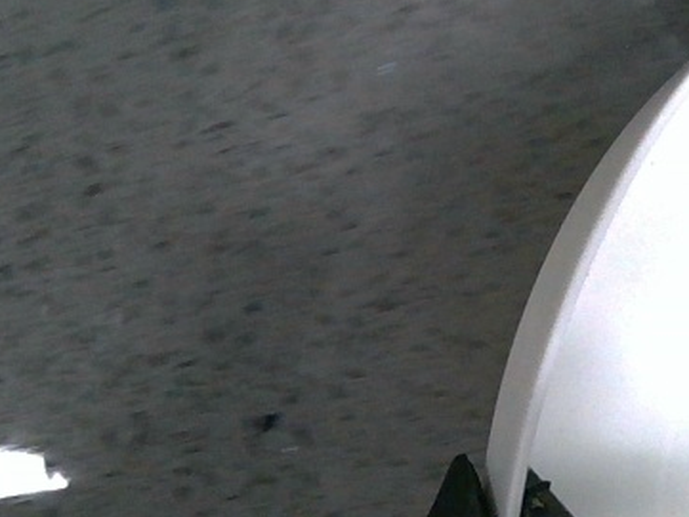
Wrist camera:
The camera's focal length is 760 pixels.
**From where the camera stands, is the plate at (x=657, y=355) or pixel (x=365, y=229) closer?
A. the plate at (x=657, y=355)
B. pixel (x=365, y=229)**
A. the plate at (x=657, y=355)

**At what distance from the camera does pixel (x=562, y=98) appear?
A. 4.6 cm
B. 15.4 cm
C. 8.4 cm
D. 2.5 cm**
B. 15.4 cm

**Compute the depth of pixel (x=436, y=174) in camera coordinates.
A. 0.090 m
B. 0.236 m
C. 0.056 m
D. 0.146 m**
D. 0.146 m

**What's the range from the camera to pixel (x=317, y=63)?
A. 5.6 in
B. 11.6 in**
A. 5.6 in

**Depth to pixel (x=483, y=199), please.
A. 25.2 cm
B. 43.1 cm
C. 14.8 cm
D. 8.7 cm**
C. 14.8 cm

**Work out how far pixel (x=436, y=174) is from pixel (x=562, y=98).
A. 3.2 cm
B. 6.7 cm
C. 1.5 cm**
A. 3.2 cm

